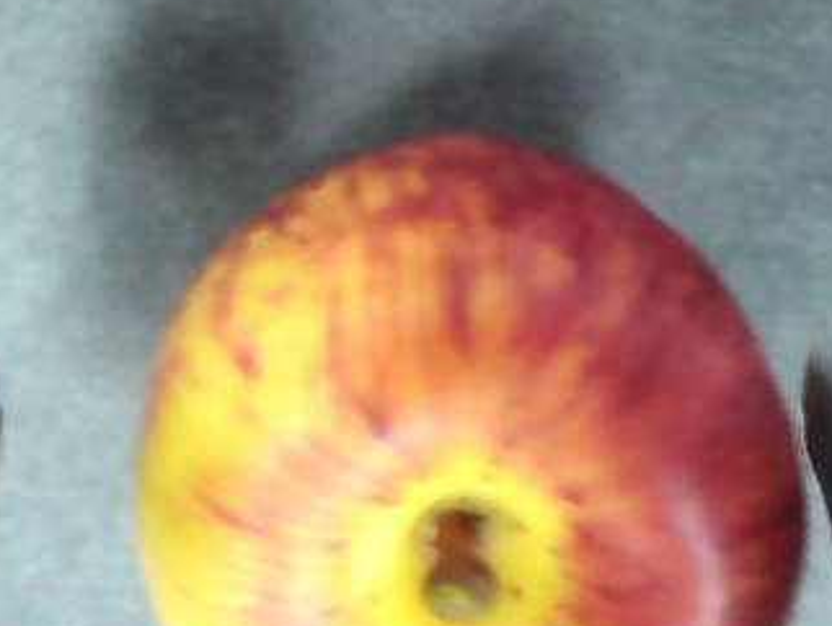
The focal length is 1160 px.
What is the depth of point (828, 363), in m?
0.13
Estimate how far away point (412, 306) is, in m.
0.11
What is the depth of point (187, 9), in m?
0.17
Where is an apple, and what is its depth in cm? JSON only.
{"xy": [471, 438], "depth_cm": 10.7}
